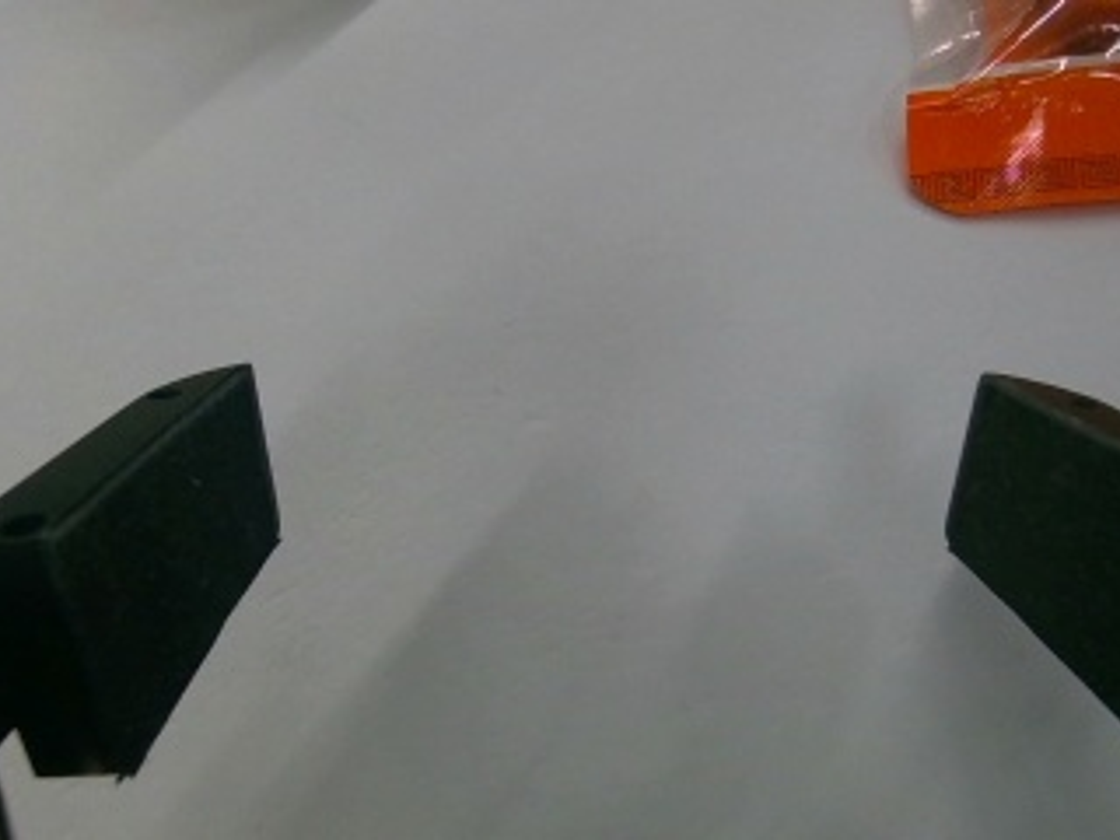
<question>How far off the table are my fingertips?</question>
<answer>0.022 m.</answer>
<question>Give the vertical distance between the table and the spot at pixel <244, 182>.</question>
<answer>0.000 m.</answer>
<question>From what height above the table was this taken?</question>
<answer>0.123 m.</answer>
